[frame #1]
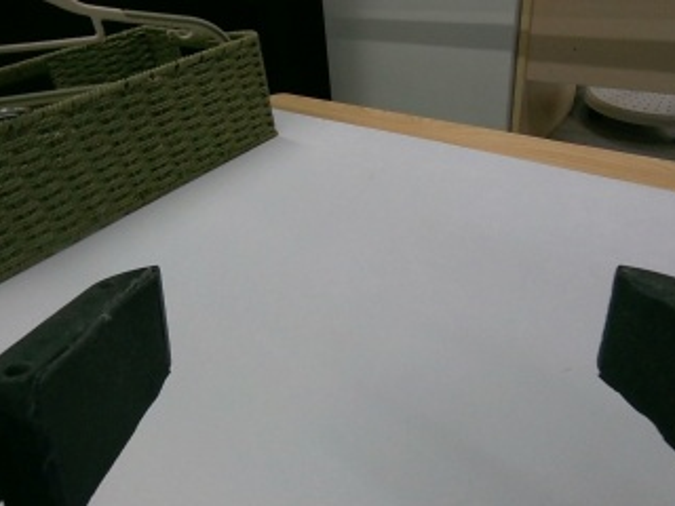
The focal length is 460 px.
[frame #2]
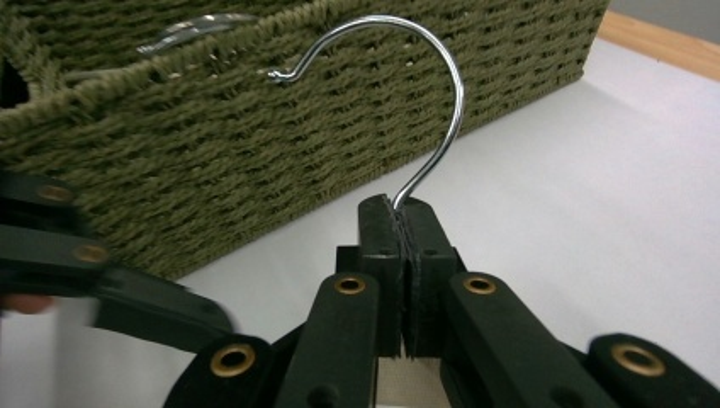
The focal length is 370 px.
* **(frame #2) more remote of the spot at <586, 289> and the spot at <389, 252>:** spot at <586, 289>
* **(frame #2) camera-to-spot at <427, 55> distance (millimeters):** 209
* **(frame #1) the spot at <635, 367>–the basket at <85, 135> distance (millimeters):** 450
